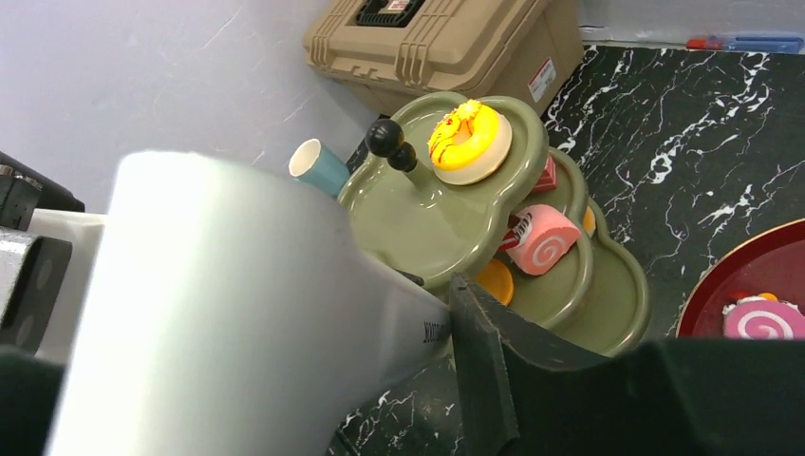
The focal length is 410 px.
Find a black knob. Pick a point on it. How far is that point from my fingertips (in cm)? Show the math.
Where the fingertips would meet: at (381, 281), depth ≈ 14.9 cm
Black knob: at (386, 144), depth ≈ 30.5 cm
Forward = object depth - fingertip depth = 30.5 - 14.9 = 15.6 cm
Right of the fingertips ≈ -0.4 cm
Down from the fingertips ≈ -8.2 cm
Distance = √(forward² + right² + down²) = √(15.6² + (-0.4)² + (-8.2)²) = 17.6 cm
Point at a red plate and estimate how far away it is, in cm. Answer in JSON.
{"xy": [761, 268], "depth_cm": 39.3}
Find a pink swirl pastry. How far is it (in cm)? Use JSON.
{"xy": [761, 318], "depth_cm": 35.1}
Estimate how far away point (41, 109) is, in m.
0.591
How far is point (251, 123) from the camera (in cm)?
77.9
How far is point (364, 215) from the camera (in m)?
0.388
